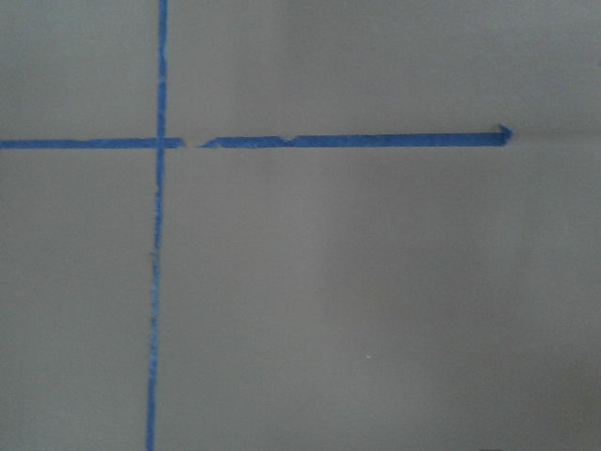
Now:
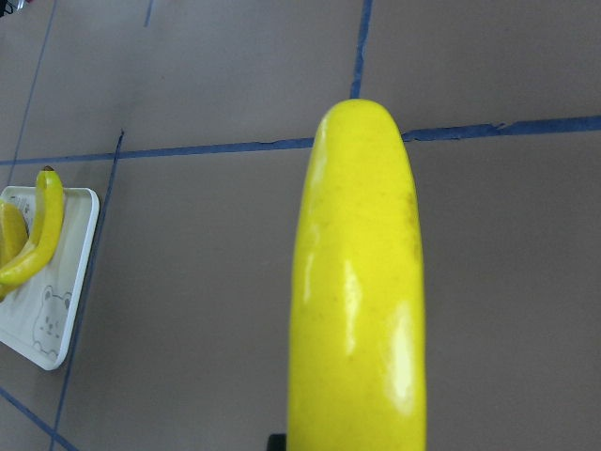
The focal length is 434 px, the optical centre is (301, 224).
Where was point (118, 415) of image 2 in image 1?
out of view
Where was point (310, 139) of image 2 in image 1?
[123, 138]
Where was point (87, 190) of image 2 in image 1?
out of view
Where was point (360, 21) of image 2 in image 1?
[155, 15]
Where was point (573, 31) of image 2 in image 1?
[335, 56]
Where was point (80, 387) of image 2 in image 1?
out of view
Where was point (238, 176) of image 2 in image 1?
[54, 174]
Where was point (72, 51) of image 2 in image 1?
out of view
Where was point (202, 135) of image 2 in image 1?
[2, 127]
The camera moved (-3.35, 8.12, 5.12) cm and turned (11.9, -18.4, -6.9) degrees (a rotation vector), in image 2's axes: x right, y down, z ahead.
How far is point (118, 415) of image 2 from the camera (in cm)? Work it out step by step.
In image 1: out of view, so can't triangulate
Depth by eye ≈ 51.9 cm
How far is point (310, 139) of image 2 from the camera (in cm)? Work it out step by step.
In image 1: (123, 138)
Lens distortion: small
Without the rotation = (123, 138) rotated by (-11.9, 18.4, 6.9) degrees = (279, 222)
Parallax in y = 222 − 139 = 83 px
Pixels from centre = 222 − 224 = -2 px
Depth = (focal length × move down − pixels from centre × move ahead) ÷ parallax = (434 × 8.12 − (-2) × 5.12) ÷ 83 = (3524.08 − (-10.24)) ÷ 83 = 3534.32 ÷ 83 = 42.6 cm
